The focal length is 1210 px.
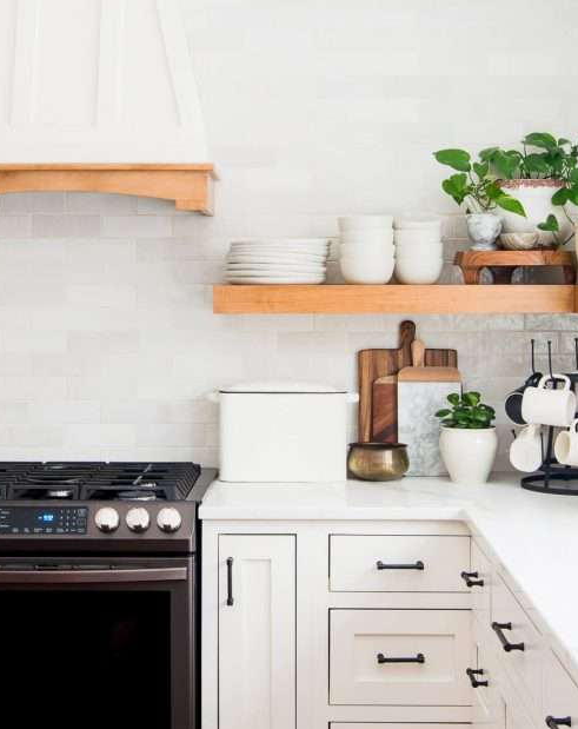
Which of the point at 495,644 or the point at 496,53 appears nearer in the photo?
the point at 495,644

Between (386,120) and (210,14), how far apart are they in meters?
0.63

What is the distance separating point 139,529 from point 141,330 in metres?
0.85

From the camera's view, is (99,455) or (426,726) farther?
(99,455)

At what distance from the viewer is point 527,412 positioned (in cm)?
342

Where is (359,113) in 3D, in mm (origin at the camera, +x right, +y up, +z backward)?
(215, 764, -3692)

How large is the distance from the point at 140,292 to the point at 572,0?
1.58 meters

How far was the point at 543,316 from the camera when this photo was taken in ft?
12.2

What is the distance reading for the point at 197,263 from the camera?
3.70 meters

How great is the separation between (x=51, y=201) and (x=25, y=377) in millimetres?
543

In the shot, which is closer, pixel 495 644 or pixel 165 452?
pixel 495 644

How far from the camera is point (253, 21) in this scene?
3681 mm

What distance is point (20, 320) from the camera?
12.2ft

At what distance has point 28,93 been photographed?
337cm

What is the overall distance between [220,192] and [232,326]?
1.35 ft

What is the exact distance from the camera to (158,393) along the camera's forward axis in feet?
12.2

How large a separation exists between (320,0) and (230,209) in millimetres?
690

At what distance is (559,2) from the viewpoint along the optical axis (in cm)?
368

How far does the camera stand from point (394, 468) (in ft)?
11.4

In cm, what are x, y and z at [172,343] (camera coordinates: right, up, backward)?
(-36, 6, -371)

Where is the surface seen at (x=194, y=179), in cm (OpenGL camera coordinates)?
(-26, 51, -333)
